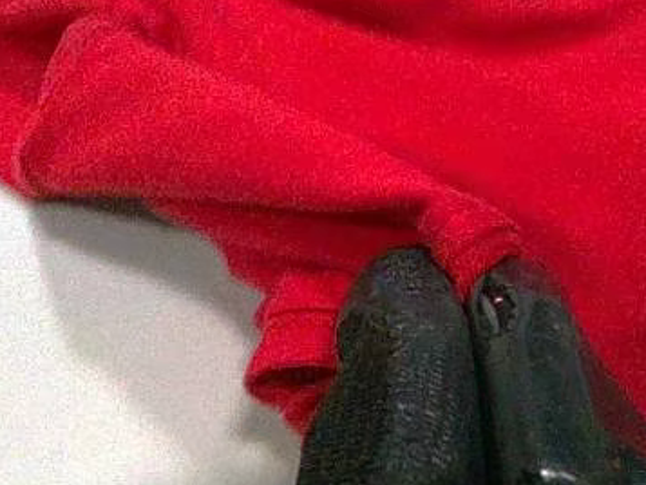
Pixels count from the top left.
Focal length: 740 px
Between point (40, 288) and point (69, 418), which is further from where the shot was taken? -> Point (40, 288)
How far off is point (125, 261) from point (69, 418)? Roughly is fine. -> 46 mm
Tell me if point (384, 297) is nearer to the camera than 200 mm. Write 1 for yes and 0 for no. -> 1
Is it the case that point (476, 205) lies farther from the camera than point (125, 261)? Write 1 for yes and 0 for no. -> 0
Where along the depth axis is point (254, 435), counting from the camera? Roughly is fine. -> 168 mm
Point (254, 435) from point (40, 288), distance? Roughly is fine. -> 87 mm
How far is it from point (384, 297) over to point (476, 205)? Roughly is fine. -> 21 mm
